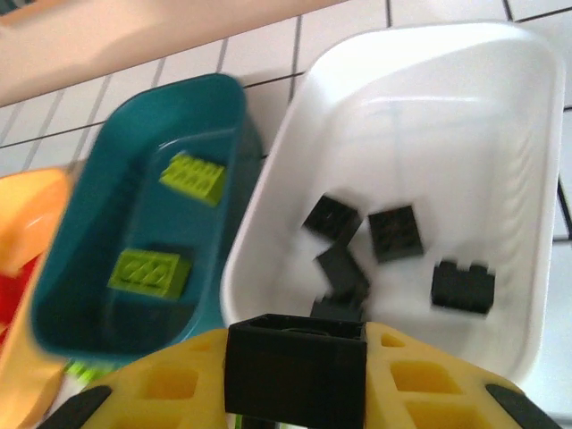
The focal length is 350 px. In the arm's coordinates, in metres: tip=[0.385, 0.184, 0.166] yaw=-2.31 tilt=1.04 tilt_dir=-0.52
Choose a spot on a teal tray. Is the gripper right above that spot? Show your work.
Teal tray: at (88, 321)
Where the gripper would land: (293, 348)
Error right in the picture ≈ -0.234 m
Error up in the picture ≈ 0.060 m
Picture right, in the arm's axes = (cos(yaw), sin(yaw)) = (cos(-2.31), sin(-2.31)) = (-0.674, -0.739)
Picture up, in the arm's axes = (-sin(yaw), cos(yaw)) = (0.739, -0.674)
Move = error right * picture right + error up * picture up = -0.234 * (-0.674, -0.739) + 0.060 * (0.739, -0.674) = (0.202, 0.132) m
New position = tip + move = (0.385, 0.184) + (0.202, 0.132) = (0.587, 0.316) m
Distance to move = sqrt(0.202^2 + 0.132^2) = 0.241 m
Lined up (within 0.02 m)? 0.241 >= 0.02, so no
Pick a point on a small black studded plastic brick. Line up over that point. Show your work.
Small black studded plastic brick: at (394, 231)
Where the gripper would land: (293, 348)
Error right in the picture ≈ 0.026 m
Error up in the picture ≈ 0.093 m
Picture right, in the arm's axes = (cos(yaw), sin(yaw)) = (cos(-2.31), sin(-2.31)) = (-0.674, -0.739)
Picture up, in the arm's axes = (-sin(yaw), cos(yaw)) = (0.739, -0.674)
Move = error right * picture right + error up * picture up = 0.026 * (-0.674, -0.739) + 0.093 * (0.739, -0.674) = (0.051, -0.082) m
New position = tip + move = (0.385, 0.184) + (0.051, -0.082) = (0.436, 0.102) m
Distance to move = sqrt(0.051^2 + (-0.082)^2) = 0.097 m
Lined up before moving (within 0.02 m)? 0.097 >= 0.02, so no
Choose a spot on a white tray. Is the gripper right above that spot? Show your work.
White tray: at (438, 118)
Where the gripper would land: (293, 348)
Error right in the picture ≈ 0.075 m
Error up in the picture ≈ 0.192 m
Picture right, in the arm's axes = (cos(yaw), sin(yaw)) = (cos(-2.31), sin(-2.31)) = (-0.674, -0.739)
Picture up, in the arm's axes = (-sin(yaw), cos(yaw)) = (0.739, -0.674)
Move = error right * picture right + error up * picture up = 0.075 * (-0.674, -0.739) + 0.192 * (0.739, -0.674) = (0.091, -0.185) m
New position = tip + move = (0.385, 0.184) + (0.091, -0.185) = (0.476, -0.001) m
Distance to move = sqrt(0.091^2 + (-0.185)^2) = 0.206 m
Lined up (within 0.02 m)? 0.206 >= 0.02, so no
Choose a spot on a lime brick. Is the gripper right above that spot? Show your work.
Lime brick: at (141, 272)
Where the gripper would land: (293, 348)
Error right in the picture ≈ -0.183 m
Error up in the picture ≈ 0.097 m
Picture right, in the arm's axes = (cos(yaw), sin(yaw)) = (cos(-2.31), sin(-2.31)) = (-0.674, -0.739)
Picture up, in the arm's axes = (-sin(yaw), cos(yaw)) = (0.739, -0.674)
Move = error right * picture right + error up * picture up = -0.183 * (-0.674, -0.739) + 0.097 * (0.739, -0.674) = (0.195, 0.070) m
New position = tip + move = (0.385, 0.184) + (0.195, 0.070) = (0.580, 0.254) m
Distance to move = sqrt(0.195^2 + 0.070^2) = 0.207 m
Lined up (within 0.02 m)? 0.207 >= 0.02, so no
